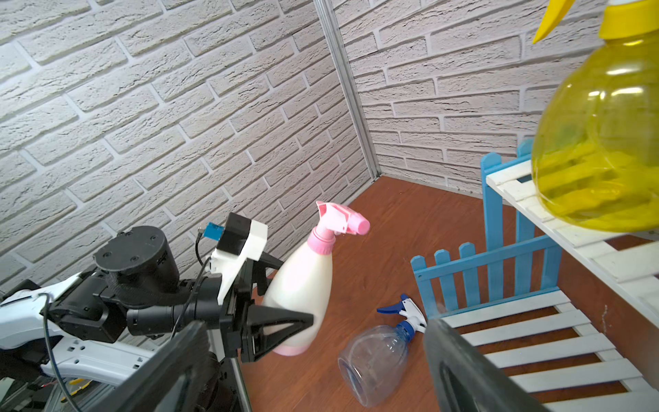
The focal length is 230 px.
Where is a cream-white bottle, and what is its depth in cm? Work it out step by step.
Position in the image: (300, 286)
Edge pixels: (282, 265), (330, 289)
Size in the image = √((330 − 282)² + (289 − 265)²) = 54 px
True size ≈ 6.4 cm
Distance = focal length × true size ÷ size in the image = 230 × 6.4 ÷ 54 = 27.3 cm
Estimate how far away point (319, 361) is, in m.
0.482
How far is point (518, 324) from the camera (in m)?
0.377
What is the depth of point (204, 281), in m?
0.279
